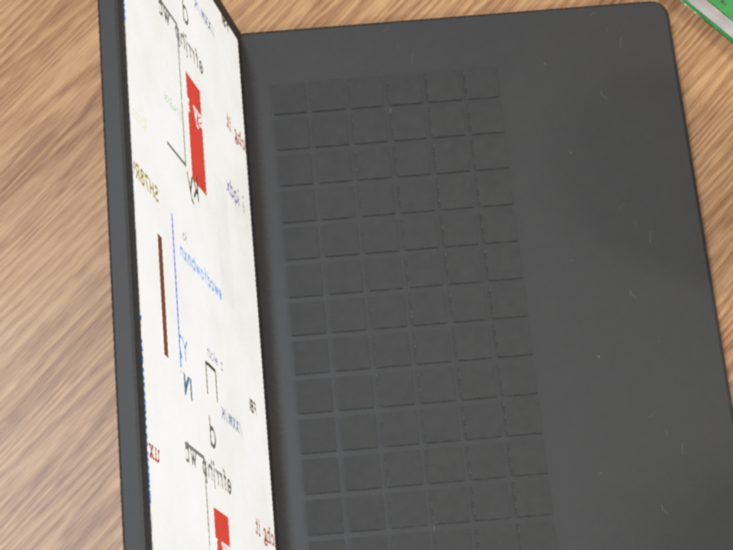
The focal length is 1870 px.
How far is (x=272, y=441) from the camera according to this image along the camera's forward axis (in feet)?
2.826

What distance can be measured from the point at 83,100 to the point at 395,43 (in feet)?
0.517

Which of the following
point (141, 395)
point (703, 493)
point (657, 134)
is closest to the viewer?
point (141, 395)

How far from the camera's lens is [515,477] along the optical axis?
2.808ft

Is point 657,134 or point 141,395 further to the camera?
point 657,134

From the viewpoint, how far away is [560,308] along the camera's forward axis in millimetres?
884

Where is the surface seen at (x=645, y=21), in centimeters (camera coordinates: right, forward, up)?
(13.9, 93.6, 12.7)

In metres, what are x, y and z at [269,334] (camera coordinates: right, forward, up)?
(-0.046, 0.879, -0.028)

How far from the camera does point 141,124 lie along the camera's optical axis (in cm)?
72.6

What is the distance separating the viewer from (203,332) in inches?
30.31

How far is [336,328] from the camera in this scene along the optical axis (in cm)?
87.9

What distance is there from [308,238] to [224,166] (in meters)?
0.064

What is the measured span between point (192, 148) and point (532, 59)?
0.689 ft

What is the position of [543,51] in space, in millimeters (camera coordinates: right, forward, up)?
(88, 930, 111)

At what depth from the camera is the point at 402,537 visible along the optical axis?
2.773ft

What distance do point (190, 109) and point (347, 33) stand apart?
0.150m

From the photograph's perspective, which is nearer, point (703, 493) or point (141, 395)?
point (141, 395)

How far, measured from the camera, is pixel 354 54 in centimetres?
92.9

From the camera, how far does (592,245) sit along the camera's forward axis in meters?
0.895

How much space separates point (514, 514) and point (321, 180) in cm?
18.6

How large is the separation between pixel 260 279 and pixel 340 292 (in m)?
0.038

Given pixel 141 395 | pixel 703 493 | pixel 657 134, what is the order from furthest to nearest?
pixel 657 134 > pixel 703 493 > pixel 141 395
